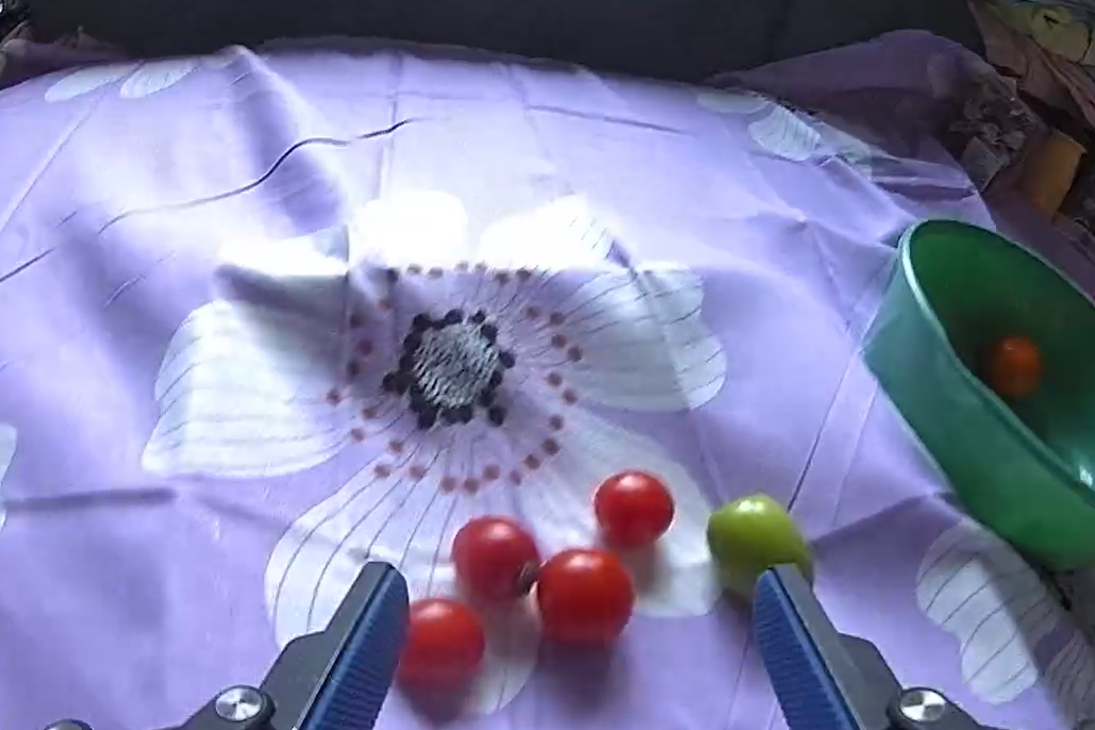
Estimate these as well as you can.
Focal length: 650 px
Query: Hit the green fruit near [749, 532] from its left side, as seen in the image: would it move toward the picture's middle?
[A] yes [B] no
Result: B
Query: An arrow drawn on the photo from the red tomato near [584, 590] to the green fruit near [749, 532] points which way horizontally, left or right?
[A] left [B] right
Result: B
